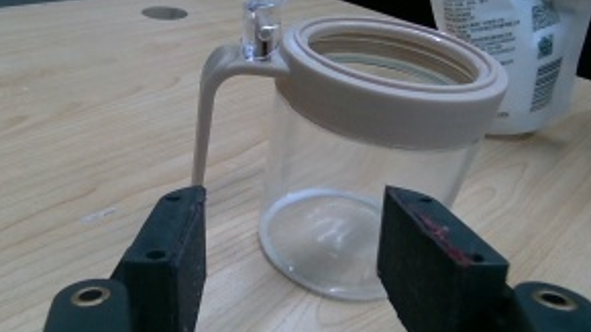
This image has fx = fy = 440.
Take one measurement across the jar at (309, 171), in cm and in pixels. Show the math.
Physical span ≈ 11.2 cm
Endpoints: (267, 256), (386, 19)
Apparent span = √((386 − 267)² + (256 − 19)²) = 265 px
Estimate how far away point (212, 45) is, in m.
0.411
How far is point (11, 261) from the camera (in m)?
0.184
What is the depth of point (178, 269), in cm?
7.5
